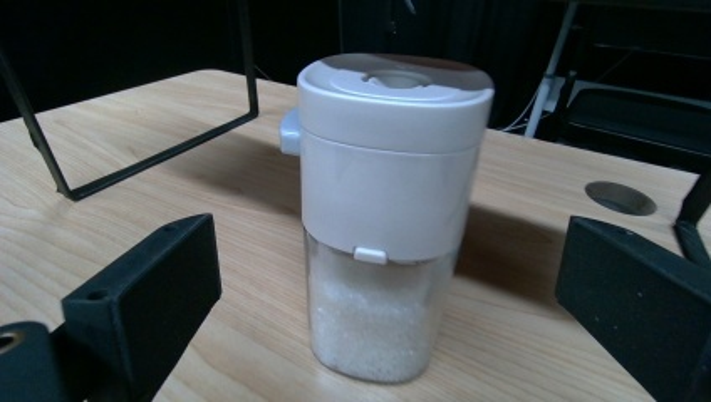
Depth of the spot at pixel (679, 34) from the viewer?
Around 76.4 centimetres.
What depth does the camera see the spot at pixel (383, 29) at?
Around 136.1 centimetres.
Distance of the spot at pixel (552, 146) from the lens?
Around 30.6 centimetres.
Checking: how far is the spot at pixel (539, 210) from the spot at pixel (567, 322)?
Around 8.8 centimetres.
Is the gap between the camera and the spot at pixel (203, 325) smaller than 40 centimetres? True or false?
True.
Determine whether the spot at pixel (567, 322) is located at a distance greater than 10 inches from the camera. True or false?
False.
